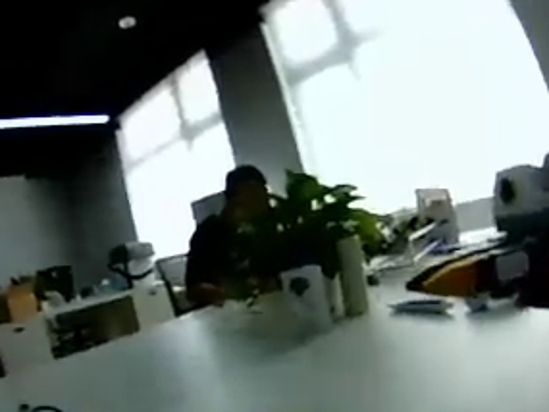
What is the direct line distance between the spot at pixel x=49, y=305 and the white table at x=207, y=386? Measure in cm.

314.9

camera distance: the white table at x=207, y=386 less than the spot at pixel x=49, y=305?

Yes

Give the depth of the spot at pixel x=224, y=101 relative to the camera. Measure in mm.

3501

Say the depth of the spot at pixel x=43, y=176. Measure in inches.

206.0

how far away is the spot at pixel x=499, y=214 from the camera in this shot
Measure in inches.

13.7

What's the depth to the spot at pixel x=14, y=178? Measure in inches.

192.9

